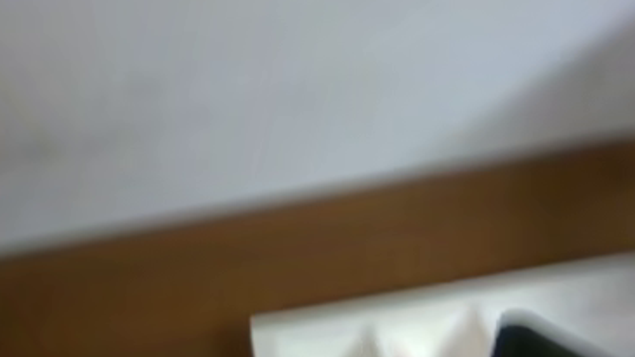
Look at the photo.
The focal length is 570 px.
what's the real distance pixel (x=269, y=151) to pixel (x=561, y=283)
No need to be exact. Somewhere around 29cm.
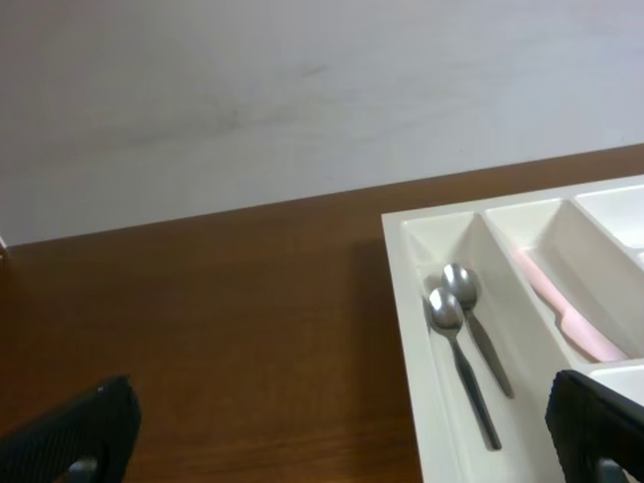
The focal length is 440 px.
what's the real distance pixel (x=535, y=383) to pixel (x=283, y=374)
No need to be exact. Somewhere around 18cm.
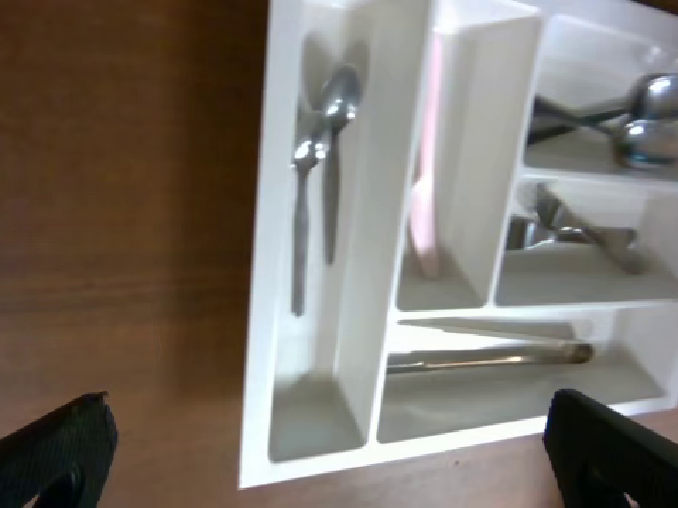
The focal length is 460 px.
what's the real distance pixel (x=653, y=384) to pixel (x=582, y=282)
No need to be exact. Somewhere around 15cm.
